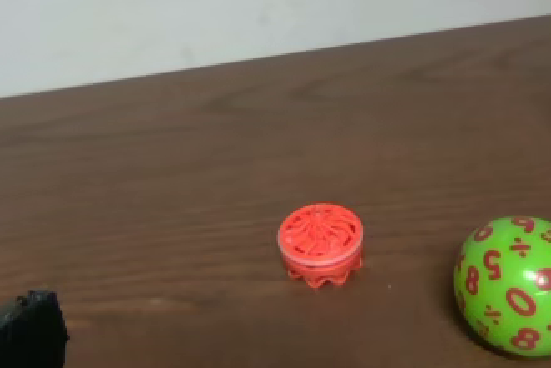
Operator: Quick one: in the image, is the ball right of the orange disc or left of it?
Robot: right
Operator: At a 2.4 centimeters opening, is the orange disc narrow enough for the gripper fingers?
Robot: nope
